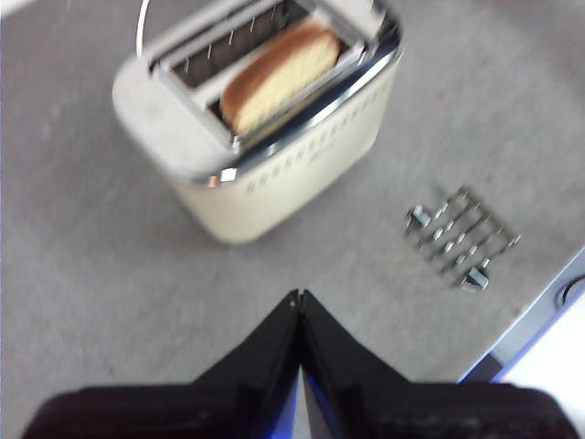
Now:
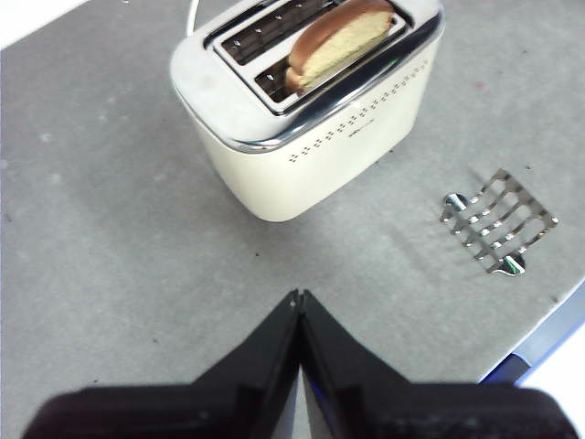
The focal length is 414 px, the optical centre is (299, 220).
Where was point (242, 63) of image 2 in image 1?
[194, 86]
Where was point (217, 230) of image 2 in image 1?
[175, 251]
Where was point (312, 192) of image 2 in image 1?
[273, 213]
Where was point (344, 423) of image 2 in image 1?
on the gripper
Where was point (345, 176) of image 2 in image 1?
[307, 194]
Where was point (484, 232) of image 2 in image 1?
[448, 247]
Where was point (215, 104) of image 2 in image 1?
[164, 132]
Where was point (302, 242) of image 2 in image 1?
[265, 263]
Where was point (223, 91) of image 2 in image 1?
[172, 117]
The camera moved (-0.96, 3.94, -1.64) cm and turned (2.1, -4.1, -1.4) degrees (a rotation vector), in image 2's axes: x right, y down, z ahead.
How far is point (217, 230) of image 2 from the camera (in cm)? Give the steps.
Match in image 1: (175, 251)
Lens distortion: small
With the camera's turn undone = (175, 251) rotated by (-2.1, 4.1, 1.4) degrees = (205, 263)
Shift in y = 263 - 230 = 33 px
Pixels from centre = 263 - 220 = 43 px
Depth = (focal length * move down - pixels from centre * move ahead) / shift = (414 * 3.94 - 43 * (-1.64)) / 33 = (1631.16 - (-70.52)) / 33 = 1701.68 / 33 = 51.6 cm
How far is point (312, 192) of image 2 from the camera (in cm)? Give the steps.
Match in image 1: (273, 213)
Lens distortion: small
With the camera's turn undone = (273, 213) rotated by (-2.1, 4.1, 1.4) degrees = (303, 228)
Shift in y = 228 - 192 = 36 px
Pixels from centre = 228 - 220 = 8 px
Depth = (focal length * move down - pixels from centre * move ahead) / shift = (414 * 3.94 - 8 * (-1.64)) / 36 = (1631.16 - (-13.12)) / 36 = 1644.28 / 36 = 45.7 cm
